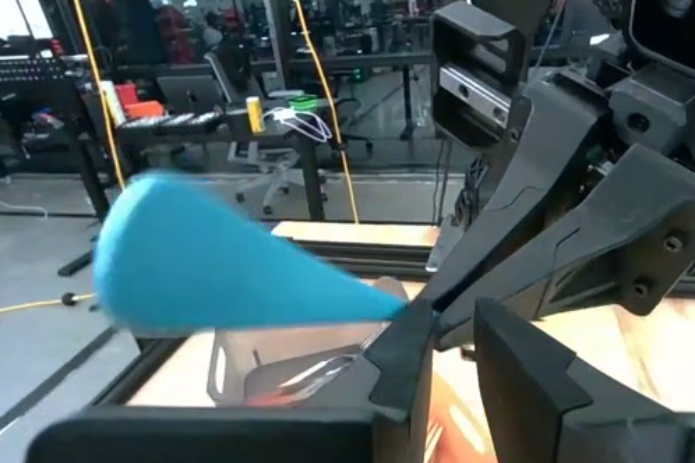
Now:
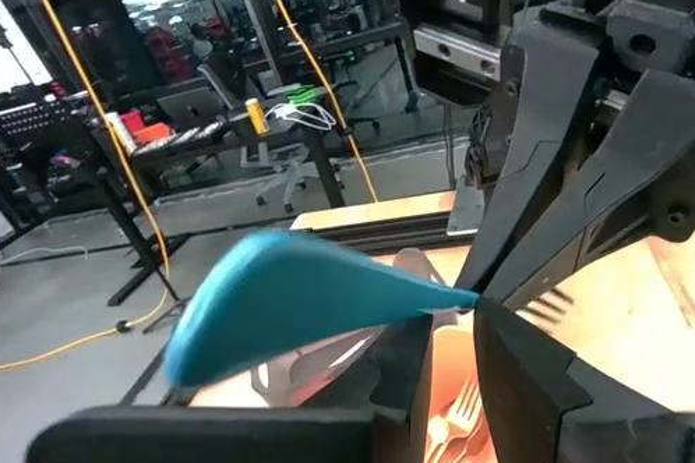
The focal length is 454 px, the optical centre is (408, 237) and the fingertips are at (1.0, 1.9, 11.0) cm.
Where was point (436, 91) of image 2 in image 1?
[449, 129]
